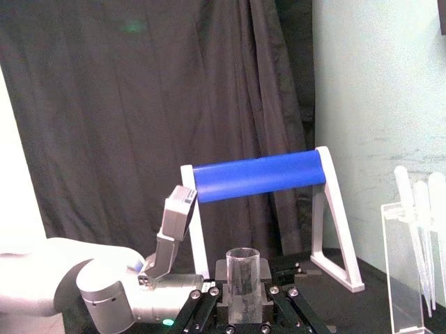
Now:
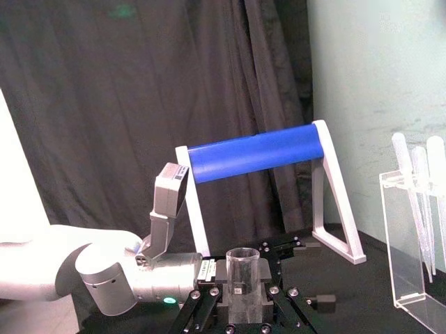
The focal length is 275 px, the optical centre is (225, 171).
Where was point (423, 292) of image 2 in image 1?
[422, 326]
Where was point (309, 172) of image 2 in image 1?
[309, 196]
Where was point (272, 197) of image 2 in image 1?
[270, 218]
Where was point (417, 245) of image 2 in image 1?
[417, 278]
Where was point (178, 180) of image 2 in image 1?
[188, 204]
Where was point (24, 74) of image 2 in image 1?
[33, 82]
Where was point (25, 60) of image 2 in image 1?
[35, 69]
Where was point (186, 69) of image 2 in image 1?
[192, 87]
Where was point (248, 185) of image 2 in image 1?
[247, 204]
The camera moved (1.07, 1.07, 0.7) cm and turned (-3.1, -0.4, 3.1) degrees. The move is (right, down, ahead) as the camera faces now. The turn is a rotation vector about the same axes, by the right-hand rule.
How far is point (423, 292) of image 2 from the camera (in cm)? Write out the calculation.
In image 1: (422, 326)
Lens distortion: small
Corrected for the turn = (422, 326) rotated by (3.1, 0.4, -3.1) degrees = (427, 297)
Disparity in y = 297 - 292 = 5 px, too small to triangulate
Depth ≈ 38.0 cm
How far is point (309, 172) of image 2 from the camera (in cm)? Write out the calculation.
In image 1: (309, 196)
Lens distortion: small
Corrected for the turn = (309, 196) rotated by (3.1, 0.4, -3.1) degrees = (312, 176)
Disparity in y = 176 - 172 = 4 px, too small to triangulate
Depth ≈ 85.8 cm
